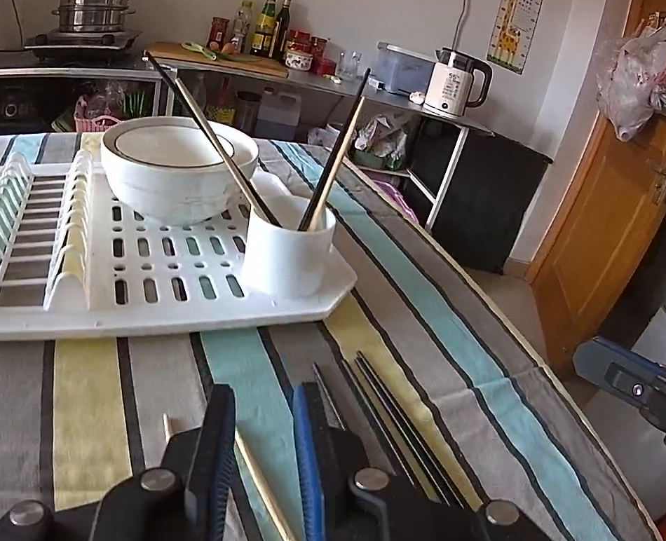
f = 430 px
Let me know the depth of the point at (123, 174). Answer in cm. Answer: roughly 33 centimeters
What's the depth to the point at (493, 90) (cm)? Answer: roughly 184 centimeters
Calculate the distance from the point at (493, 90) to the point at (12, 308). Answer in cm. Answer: roughly 209 centimeters
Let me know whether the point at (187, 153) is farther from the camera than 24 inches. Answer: no
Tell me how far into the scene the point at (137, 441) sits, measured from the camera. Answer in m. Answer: roughly 0.21 meters
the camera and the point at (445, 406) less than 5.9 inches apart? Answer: no
